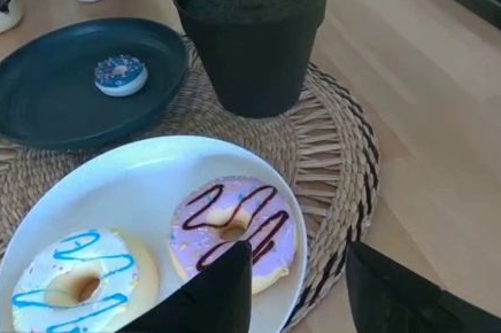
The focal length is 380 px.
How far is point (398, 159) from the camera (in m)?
0.309
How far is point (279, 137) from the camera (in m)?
0.327
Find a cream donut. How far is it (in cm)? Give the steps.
Location: (87, 285)
Opposite edges: (18, 284), (158, 279)
Apparent size = sqrt((158 - 18)^2 + (284 - 279)^2) = 140 px
Actual size: about 8.0 cm
Distance = focal length * actual size / apparent size = 380 * 8.0 / 140 = 21.7 cm
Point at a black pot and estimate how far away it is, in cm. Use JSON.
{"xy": [253, 52], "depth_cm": 27.7}
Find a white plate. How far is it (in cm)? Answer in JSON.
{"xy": [123, 191], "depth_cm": 29.2}
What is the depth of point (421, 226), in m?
0.270
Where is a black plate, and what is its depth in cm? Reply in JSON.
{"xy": [44, 108], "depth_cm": 35.3}
